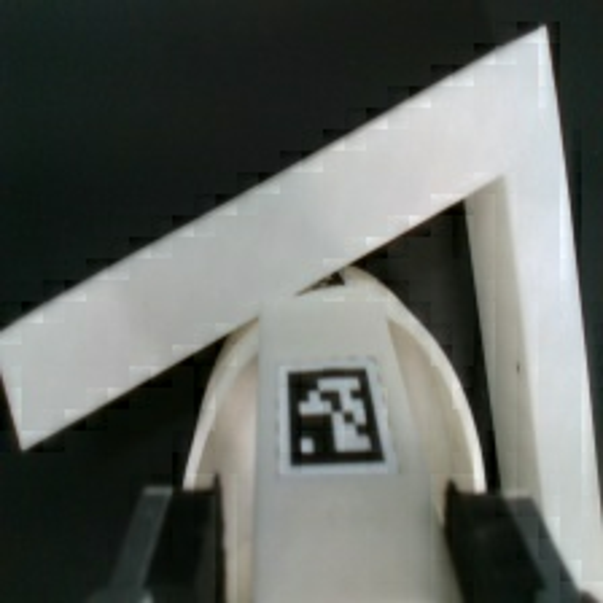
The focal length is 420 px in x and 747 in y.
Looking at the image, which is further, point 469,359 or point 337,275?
point 469,359

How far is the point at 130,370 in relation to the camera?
0.123m

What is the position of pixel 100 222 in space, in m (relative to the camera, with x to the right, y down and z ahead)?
(-0.071, -0.015, 0.148)

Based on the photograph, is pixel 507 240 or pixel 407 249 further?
pixel 407 249

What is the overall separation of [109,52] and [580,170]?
17.5 cm

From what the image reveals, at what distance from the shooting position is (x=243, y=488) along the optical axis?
153mm

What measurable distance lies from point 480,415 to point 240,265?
0.105 m

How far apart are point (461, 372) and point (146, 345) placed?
117mm

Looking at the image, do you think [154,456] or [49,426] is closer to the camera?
[49,426]

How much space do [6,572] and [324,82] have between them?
15.4cm

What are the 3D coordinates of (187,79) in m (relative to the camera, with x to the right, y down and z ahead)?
(-0.041, -0.042, 0.146)

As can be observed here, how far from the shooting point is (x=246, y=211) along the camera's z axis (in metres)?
0.122

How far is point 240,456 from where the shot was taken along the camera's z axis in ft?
0.500

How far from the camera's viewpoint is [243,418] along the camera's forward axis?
6.01 inches

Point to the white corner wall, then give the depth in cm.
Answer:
(297, 230), 12.5 cm

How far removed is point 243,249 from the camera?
12.3 cm

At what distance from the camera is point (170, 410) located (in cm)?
15.6

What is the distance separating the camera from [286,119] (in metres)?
0.151
